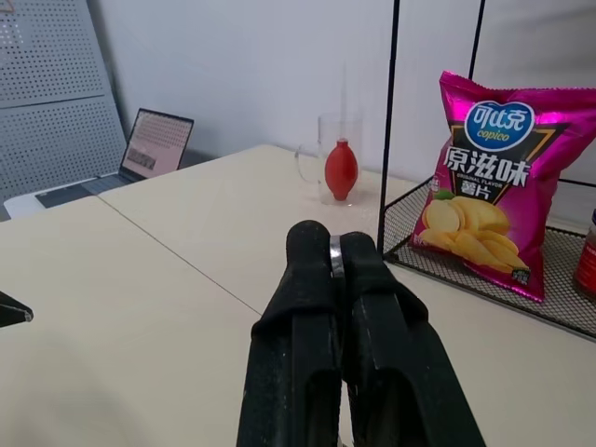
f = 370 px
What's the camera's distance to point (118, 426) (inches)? 9.9 in.
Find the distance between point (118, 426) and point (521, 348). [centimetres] 31.4 cm.
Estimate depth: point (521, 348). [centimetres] 29.9 cm.
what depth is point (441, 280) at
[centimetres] 38.3 cm.
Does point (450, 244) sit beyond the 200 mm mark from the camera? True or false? True.
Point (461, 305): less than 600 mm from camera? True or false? True.
